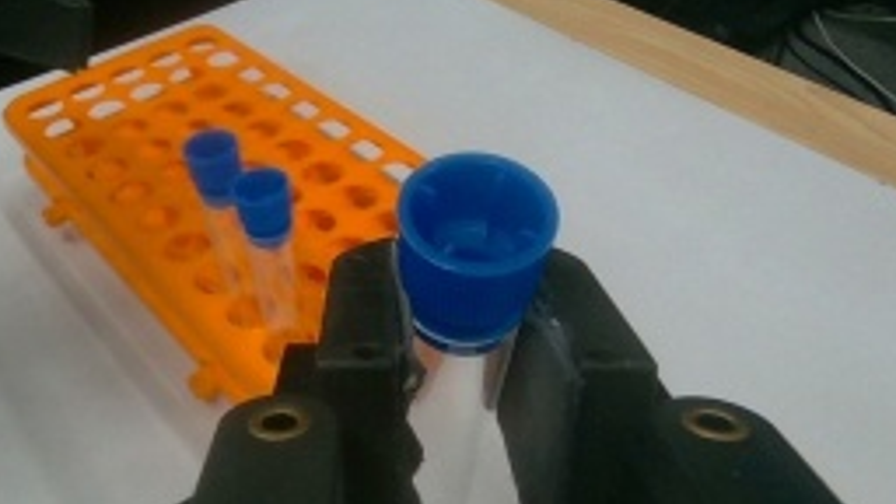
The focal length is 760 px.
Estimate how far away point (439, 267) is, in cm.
6.8
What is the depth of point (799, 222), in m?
0.358
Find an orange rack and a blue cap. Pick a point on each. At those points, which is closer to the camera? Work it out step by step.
Orange rack: pixel (103, 124), depth ≈ 35.8 cm
Blue cap: pixel (477, 208), depth ≈ 7.2 cm
Comparison: 7.2 < 35.8
Closer: blue cap
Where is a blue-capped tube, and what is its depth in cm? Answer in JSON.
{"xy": [260, 187], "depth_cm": 20.7}
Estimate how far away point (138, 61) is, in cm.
40.1
